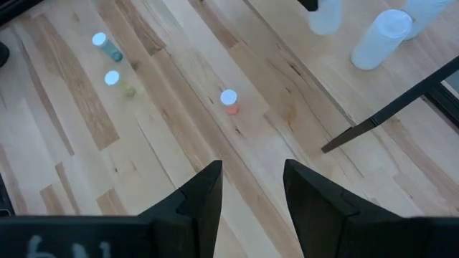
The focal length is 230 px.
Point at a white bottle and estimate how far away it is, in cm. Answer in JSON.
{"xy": [389, 29], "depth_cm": 21.6}
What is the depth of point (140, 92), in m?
0.458
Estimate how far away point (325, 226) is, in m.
0.067
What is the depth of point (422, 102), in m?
0.399
